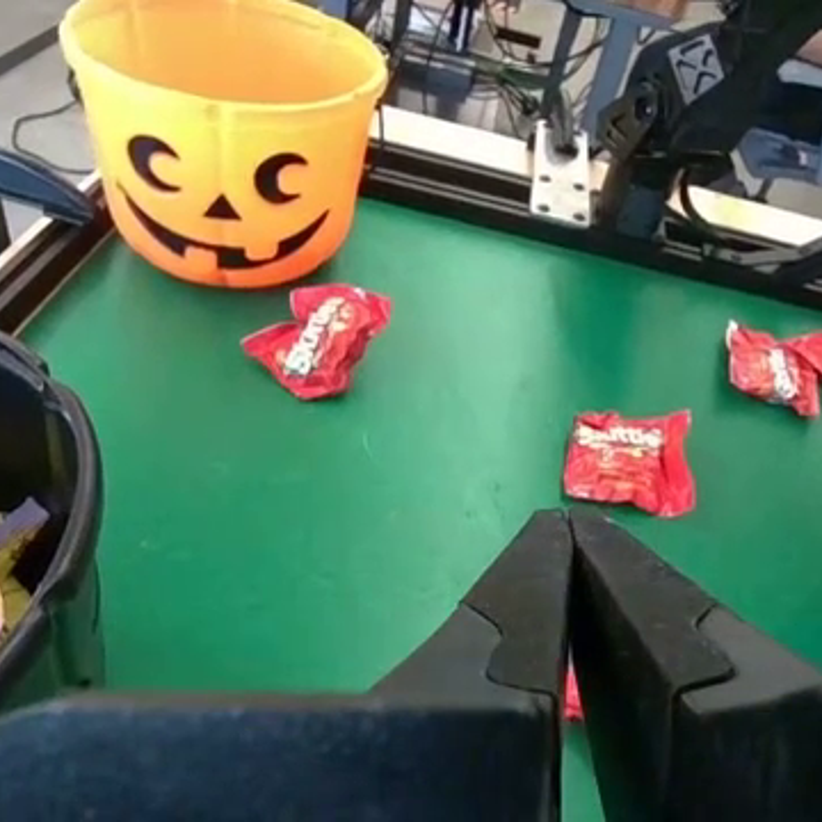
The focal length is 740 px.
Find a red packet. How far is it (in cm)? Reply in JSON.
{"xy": [624, 453], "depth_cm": 43.0}
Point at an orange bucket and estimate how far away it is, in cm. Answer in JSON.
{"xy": [229, 83], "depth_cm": 50.3}
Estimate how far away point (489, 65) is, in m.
2.544
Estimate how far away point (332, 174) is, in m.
0.430
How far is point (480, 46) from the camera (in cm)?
278.5
